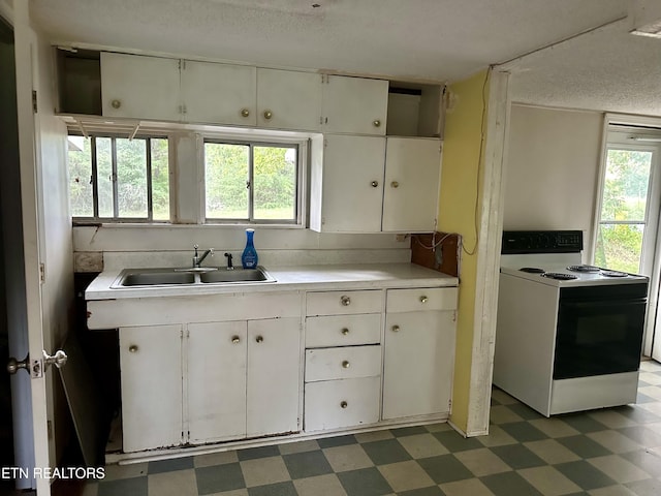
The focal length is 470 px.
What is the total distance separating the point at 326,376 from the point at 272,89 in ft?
5.48

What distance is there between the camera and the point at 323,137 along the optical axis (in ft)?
9.20

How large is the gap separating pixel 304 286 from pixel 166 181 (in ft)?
3.65

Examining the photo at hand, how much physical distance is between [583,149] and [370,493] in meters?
3.01

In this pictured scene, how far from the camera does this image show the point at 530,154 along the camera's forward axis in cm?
356

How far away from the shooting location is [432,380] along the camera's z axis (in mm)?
2918

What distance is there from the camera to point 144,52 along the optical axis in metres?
2.45

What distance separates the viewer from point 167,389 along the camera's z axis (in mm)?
2445

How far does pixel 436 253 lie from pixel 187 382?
171 cm

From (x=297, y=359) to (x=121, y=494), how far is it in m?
1.05

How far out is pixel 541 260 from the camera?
356cm

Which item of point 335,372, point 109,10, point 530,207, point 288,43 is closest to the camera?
point 109,10

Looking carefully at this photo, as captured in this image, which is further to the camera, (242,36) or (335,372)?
(335,372)

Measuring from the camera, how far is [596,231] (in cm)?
383

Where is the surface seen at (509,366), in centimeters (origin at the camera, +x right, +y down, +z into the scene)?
(128, 84, 336)

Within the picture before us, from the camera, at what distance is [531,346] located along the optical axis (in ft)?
10.3

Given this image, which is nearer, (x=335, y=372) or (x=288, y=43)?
(x=288, y=43)

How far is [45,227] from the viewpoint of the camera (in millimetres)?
2125

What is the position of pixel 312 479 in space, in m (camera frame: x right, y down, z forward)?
(-0.09, 1.16, 2.34)

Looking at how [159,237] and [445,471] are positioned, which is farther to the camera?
[159,237]

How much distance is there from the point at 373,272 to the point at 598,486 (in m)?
1.62

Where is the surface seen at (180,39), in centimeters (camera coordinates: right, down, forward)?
(-72, -99, 224)

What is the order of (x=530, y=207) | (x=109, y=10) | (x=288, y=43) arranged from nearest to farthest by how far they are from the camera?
(x=109, y=10), (x=288, y=43), (x=530, y=207)
